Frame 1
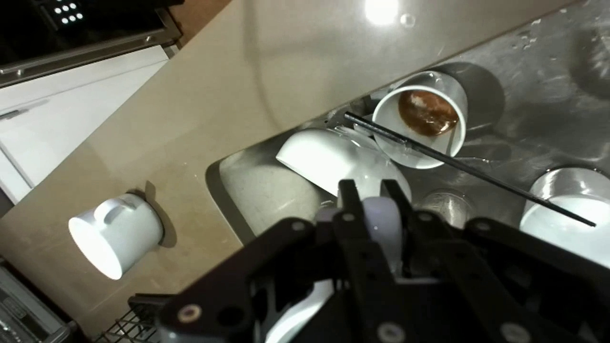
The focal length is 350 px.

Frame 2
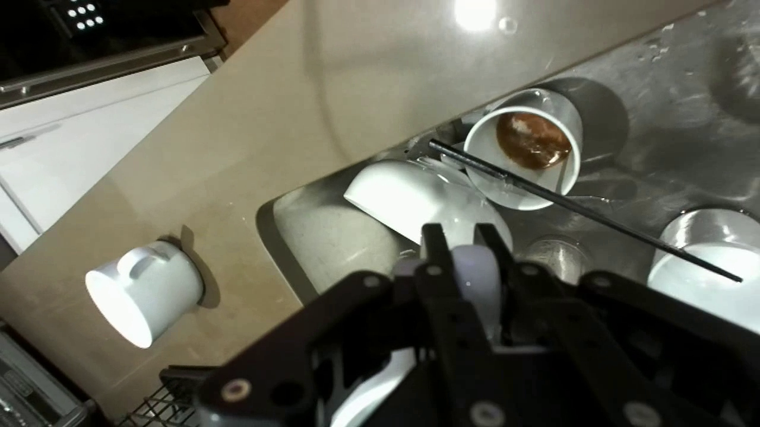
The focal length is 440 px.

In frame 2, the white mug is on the left.
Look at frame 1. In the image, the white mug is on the left.
